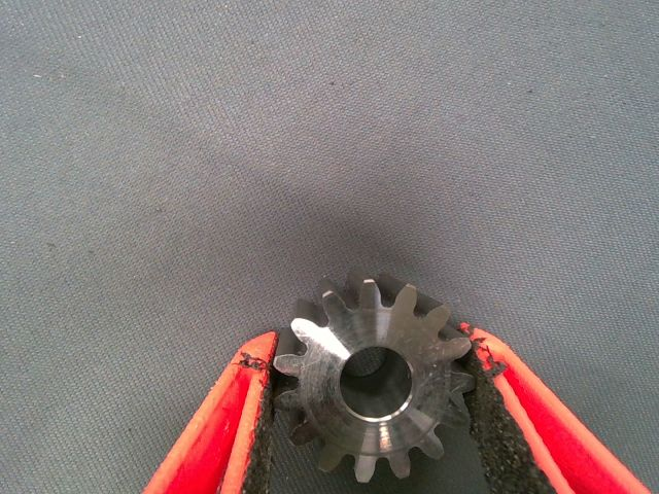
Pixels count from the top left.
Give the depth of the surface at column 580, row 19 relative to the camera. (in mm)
108
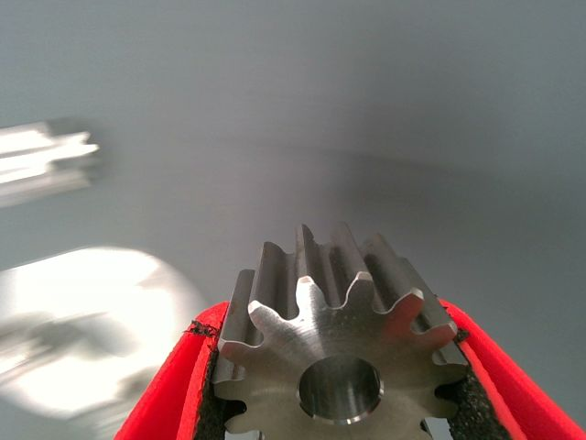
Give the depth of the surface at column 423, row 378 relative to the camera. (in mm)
70
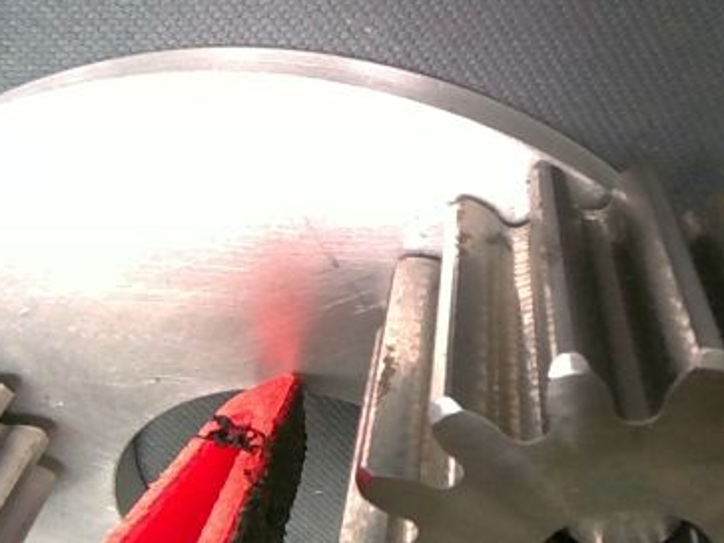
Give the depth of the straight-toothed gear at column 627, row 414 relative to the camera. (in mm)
60
